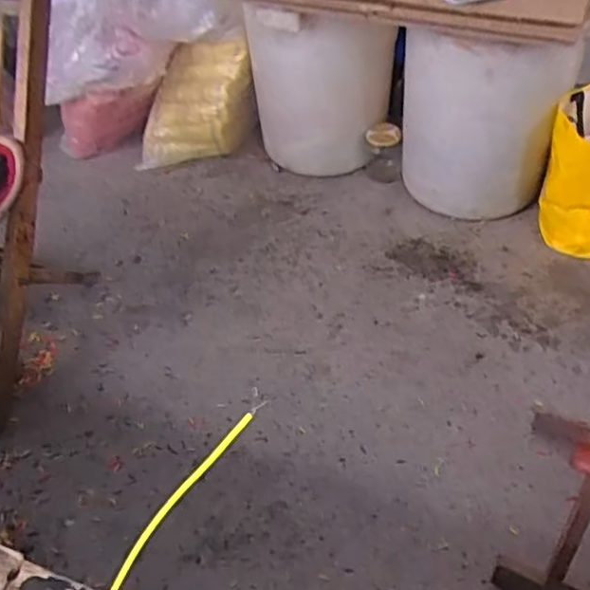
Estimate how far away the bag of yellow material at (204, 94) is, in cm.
163.8
